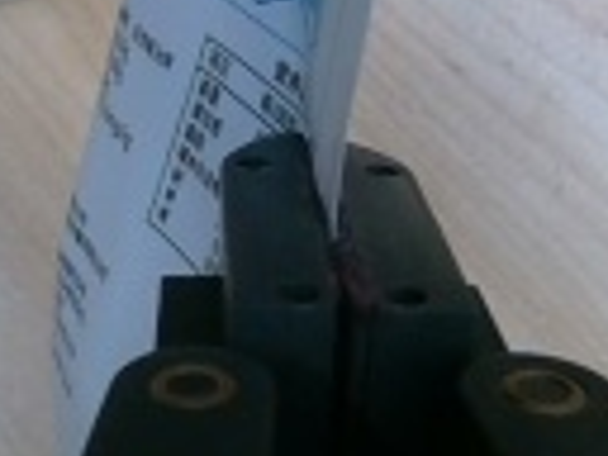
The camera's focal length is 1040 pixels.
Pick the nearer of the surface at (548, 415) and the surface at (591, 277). Pretty sure it's the surface at (548, 415).
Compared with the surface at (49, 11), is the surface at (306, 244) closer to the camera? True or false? True
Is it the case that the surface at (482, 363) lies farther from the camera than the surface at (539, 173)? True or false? False
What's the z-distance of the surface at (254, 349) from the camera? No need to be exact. Somewhere near 8 cm.
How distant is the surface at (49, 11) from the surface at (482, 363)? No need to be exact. It comes to 20 cm.
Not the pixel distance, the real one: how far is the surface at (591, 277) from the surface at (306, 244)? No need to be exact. Around 21 cm.
